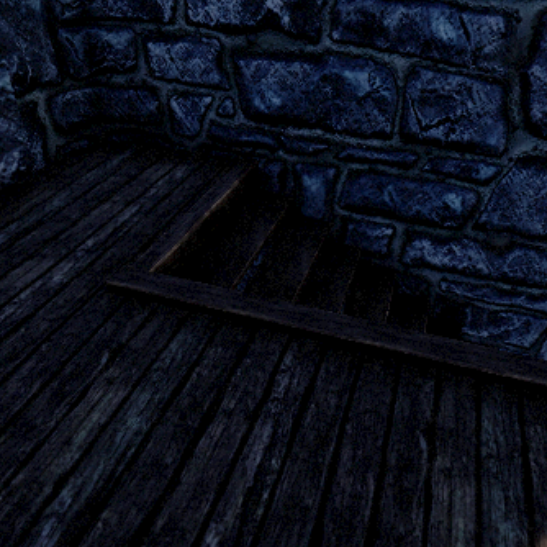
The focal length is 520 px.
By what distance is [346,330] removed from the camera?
8.75ft

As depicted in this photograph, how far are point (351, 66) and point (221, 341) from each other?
7.67 ft

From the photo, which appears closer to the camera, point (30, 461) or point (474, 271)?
point (30, 461)

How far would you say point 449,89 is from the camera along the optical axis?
3.66 m

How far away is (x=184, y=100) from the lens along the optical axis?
4.38 meters

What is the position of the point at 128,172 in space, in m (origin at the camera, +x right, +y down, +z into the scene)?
(-1.15, -0.81, 4.23)

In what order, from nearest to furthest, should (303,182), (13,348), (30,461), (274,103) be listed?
(30,461) < (13,348) < (274,103) < (303,182)

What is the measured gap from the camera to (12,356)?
2558 millimetres

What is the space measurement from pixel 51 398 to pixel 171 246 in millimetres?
1216

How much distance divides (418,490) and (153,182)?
3.01 meters

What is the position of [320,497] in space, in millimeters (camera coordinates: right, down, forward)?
(180, 833, 1990)

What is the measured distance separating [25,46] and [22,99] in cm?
37

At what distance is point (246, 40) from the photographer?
394cm

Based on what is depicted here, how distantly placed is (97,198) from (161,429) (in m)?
2.17

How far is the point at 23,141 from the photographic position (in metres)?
3.64

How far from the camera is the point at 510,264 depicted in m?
4.23

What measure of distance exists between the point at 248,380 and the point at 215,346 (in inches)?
11.2

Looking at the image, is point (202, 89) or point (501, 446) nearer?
point (501, 446)

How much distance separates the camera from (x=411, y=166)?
4.05 metres

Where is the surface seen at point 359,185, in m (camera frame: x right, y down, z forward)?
(0.72, -0.74, 4.29)

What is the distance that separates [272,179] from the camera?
452cm

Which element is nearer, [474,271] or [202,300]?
[202,300]

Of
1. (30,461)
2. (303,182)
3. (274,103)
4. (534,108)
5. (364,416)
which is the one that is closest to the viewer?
(30,461)
